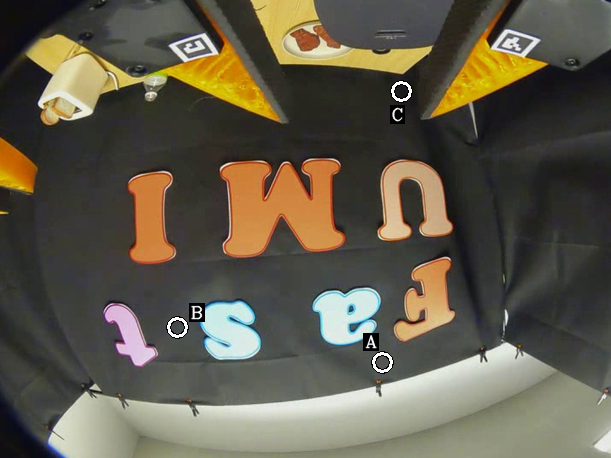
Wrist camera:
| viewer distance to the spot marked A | 932 mm. |
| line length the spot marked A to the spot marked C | 1189 mm. |
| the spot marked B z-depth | 779 mm. |
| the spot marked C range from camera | 843 mm. |
